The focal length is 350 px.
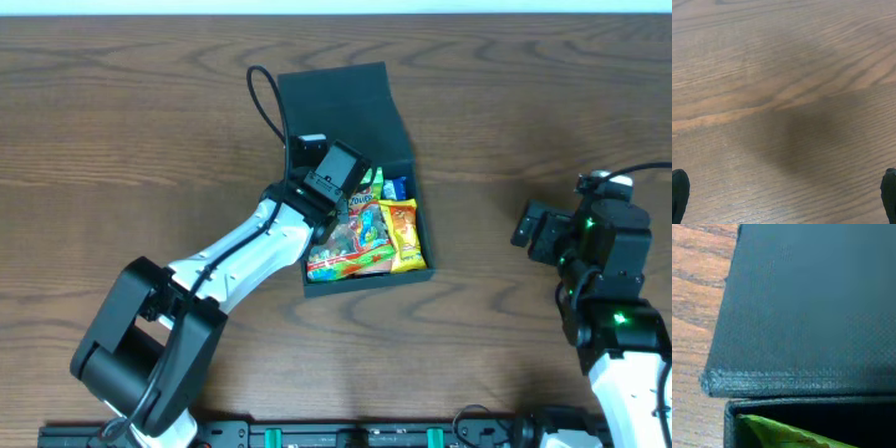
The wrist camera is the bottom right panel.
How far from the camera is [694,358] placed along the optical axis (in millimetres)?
163

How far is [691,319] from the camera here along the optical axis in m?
0.167

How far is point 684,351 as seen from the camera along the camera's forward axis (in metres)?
0.165

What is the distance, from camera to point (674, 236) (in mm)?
176

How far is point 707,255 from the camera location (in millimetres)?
171

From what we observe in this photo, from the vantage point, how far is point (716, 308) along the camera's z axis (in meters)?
0.166

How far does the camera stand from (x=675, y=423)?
6.28 inches
